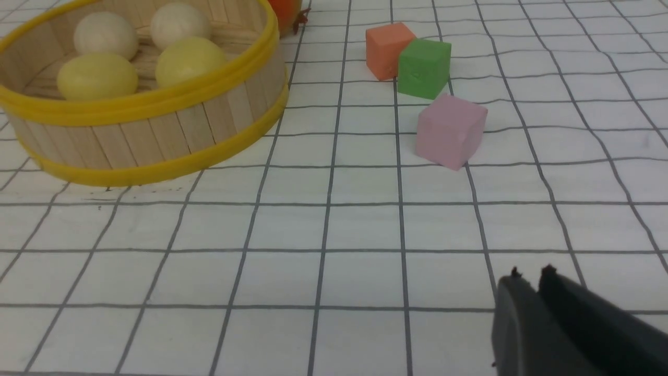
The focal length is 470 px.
pixel (424, 178) depth value:
34.8 cm
depth to pixel (214, 214):
34.2 cm
pixel (129, 320) z distance from camera:
28.3 cm
Distance (pixel (637, 130), pixel (424, 178)):
17.0 cm
